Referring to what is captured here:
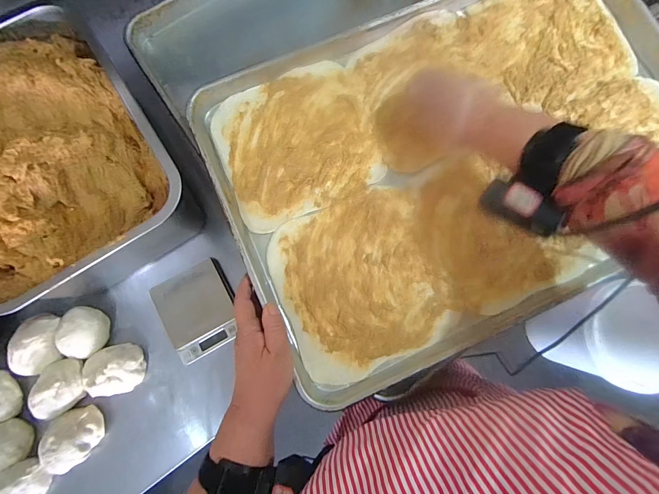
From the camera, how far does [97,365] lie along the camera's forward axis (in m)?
0.463

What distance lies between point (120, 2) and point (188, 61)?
30.9 cm

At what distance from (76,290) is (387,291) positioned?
0.442 m

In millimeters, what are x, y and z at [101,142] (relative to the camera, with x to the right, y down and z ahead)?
(-300, -138, 440)

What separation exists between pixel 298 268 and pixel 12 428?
1.516 feet

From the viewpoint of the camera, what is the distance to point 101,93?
1.449 ft

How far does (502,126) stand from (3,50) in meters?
0.601

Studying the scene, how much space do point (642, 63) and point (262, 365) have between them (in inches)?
24.72

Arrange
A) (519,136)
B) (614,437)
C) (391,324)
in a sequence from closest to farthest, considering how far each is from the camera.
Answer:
1. (614,437)
2. (519,136)
3. (391,324)

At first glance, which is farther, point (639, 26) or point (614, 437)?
point (639, 26)

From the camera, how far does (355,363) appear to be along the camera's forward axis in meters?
0.373

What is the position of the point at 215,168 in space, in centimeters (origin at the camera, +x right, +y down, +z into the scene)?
(-13.5, -9.3, 39.3)

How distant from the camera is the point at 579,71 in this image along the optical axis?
17.10 inches

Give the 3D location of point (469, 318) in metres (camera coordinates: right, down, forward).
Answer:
(0.161, 0.082, 0.382)

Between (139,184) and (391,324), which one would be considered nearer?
(391,324)

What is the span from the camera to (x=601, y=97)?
1.408ft

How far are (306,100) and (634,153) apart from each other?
0.340 metres

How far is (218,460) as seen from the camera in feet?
1.020

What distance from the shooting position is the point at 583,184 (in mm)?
270

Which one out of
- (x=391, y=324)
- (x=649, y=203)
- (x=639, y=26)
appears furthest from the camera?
(x=639, y=26)

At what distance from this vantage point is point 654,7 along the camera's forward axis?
1304mm

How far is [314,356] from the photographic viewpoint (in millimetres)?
373
